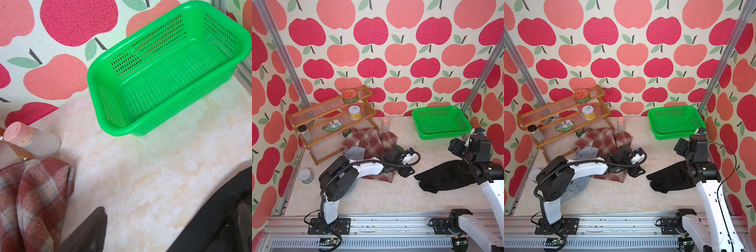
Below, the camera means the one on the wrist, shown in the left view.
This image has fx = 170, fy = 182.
Between the spot at 186,212 and the spot at 101,169, the greater distance from the camera belongs to the spot at 101,169.
Between the spot at 67,136 and the spot at 240,72, the greater distance from the camera belongs to the spot at 67,136.
Between the spot at 241,31 and the spot at 227,0, the greater distance from the camera belongs to the spot at 227,0.
The camera is separated from the spot at 5,187 by 49 cm.
The straight-line distance between the spot at 240,72 and the spot at 5,187 is 64 cm.
From the spot at 186,212 to the spot at 227,0 it is 53 cm.
